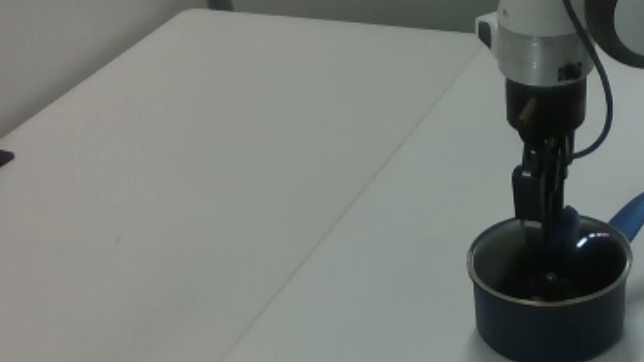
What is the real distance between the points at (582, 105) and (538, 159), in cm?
6.3
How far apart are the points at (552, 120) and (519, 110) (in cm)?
3.1
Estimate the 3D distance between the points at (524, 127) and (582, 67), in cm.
7.8
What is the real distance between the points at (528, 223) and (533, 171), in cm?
7.0
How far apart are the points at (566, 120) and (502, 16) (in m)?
0.111
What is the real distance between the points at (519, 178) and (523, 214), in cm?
4.7
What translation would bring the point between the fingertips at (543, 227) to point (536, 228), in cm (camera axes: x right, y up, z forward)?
-1.0, -0.4, -4.8
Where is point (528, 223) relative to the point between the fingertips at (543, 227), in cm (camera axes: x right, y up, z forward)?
-1.9, 0.1, -4.8
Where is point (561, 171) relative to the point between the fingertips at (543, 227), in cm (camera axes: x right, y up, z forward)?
1.6, 5.4, -1.7
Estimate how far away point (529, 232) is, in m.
1.024
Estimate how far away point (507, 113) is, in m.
0.977
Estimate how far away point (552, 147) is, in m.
0.991
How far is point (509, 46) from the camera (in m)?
0.919
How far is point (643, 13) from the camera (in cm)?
78.3
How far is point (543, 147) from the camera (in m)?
0.968
